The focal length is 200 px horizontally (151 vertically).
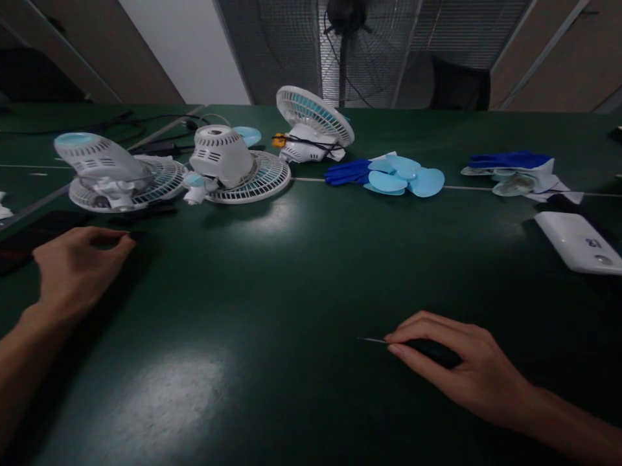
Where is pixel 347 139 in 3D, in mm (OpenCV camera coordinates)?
(90, -314, 482)

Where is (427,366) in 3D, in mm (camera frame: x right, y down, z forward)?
(112, 171, 192)

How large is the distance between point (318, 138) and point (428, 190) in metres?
0.301

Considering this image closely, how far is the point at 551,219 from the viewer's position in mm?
327

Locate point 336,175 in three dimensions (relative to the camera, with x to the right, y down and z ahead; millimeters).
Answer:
(61, -186, 473)

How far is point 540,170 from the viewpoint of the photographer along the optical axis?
378 mm

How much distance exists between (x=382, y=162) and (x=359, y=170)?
0.220ft

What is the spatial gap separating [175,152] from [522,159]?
2.965 feet

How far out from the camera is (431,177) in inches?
16.49

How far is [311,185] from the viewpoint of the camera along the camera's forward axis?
0.477m

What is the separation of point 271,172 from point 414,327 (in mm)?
445

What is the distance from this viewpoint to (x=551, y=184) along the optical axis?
39.7cm

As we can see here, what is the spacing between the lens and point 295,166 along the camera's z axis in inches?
20.84

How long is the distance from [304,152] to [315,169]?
5.9 cm

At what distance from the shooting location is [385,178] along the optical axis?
0.425 meters

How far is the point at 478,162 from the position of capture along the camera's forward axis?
450 millimetres

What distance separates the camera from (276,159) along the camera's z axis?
1.608 ft
